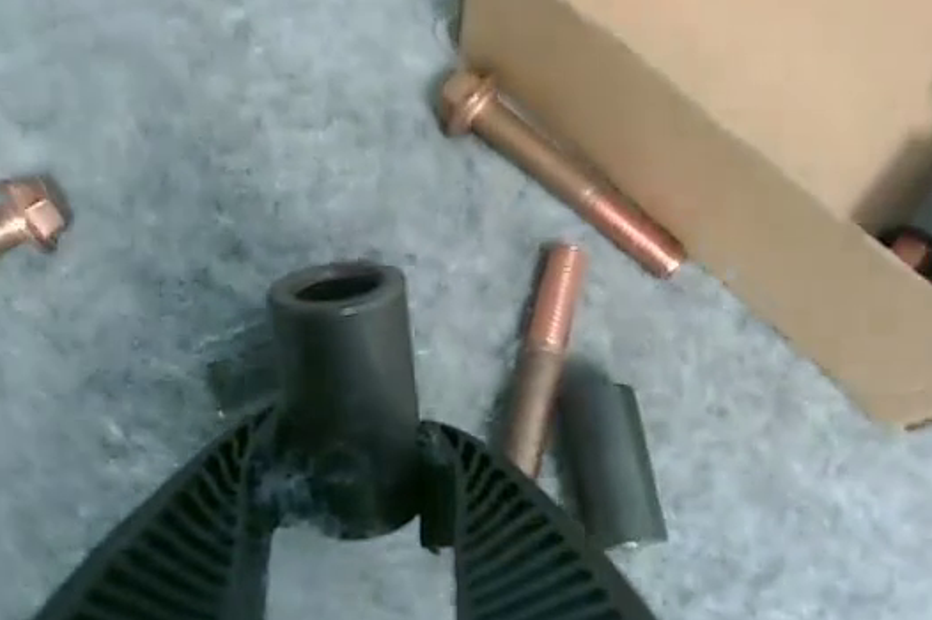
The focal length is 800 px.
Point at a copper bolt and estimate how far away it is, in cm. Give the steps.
Pixel: (470, 107)
Endpoints: (443, 88), (683, 252)
Size in the image = √((683 − 443)² + (252 − 88)²) = 291 px
Actual size ≈ 7.3 cm
Distance = focal length × actual size ÷ size in the image = 800 × 7.3 ÷ 291 = 20.1 cm
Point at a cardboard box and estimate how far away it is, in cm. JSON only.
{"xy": [718, 22], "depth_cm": 22.7}
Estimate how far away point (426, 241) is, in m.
0.202
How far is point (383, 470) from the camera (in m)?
0.110
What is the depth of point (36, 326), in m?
0.191
